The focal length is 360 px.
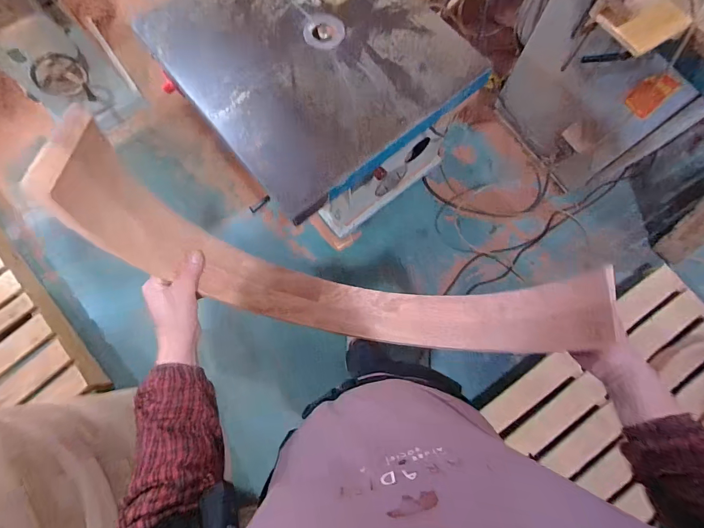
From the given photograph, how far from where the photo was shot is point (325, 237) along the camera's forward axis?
1559 mm

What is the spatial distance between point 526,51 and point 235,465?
1.892 metres

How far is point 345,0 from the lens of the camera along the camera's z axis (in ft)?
2.832

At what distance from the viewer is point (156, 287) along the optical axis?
1.594 ft

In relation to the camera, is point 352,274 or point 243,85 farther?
point 352,274

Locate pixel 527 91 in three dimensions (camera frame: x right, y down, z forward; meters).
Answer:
(0.681, -0.669, 1.390)

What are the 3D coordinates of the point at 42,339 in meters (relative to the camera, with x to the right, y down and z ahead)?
(-1.176, 0.288, 1.357)

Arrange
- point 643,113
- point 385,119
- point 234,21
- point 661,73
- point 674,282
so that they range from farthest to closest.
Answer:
point 674,282 → point 643,113 → point 661,73 → point 234,21 → point 385,119

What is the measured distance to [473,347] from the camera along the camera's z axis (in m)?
0.552

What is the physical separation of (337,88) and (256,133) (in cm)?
20.6

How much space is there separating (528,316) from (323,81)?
2.129ft

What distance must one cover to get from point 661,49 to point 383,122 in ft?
2.668

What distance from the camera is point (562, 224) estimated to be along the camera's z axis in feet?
5.189

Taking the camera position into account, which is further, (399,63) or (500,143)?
(500,143)

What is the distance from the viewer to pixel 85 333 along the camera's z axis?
1.493 metres

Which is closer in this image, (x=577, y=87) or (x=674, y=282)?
(x=577, y=87)

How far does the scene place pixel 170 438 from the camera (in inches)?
16.31

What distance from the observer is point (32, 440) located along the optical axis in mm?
666

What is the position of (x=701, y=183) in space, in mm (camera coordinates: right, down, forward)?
(1535, -355, 1570)

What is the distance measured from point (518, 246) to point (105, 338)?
5.978 ft

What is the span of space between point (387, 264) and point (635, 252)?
1058 millimetres

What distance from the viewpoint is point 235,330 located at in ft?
4.542

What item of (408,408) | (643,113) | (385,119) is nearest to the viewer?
(408,408)
